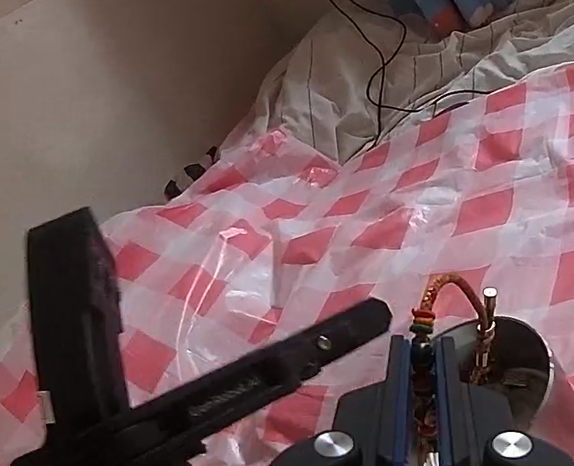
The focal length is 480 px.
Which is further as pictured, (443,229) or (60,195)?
(60,195)

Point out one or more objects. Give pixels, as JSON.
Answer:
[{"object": "beaded cord bracelet", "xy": [420, 328]}, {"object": "tin", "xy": [516, 360]}]

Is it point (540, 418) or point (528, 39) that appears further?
point (528, 39)

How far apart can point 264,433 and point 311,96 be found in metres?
0.62

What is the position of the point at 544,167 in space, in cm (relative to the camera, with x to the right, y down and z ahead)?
(23.5, -6.3, 39.3)

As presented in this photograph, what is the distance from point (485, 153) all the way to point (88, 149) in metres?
0.72

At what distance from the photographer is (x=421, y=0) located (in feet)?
2.62

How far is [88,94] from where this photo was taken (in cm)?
88.7

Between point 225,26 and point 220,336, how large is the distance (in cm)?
87.3

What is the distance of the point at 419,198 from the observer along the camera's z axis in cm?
50.1

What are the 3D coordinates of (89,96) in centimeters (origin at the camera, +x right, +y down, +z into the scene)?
(-41.5, -26.6, 88.8)

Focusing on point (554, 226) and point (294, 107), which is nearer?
point (554, 226)

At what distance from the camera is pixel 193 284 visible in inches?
21.57

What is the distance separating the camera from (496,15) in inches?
29.79

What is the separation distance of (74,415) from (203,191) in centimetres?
58.8

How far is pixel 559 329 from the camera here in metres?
0.25

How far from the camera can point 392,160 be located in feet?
2.13

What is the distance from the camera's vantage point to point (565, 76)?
47.8 centimetres
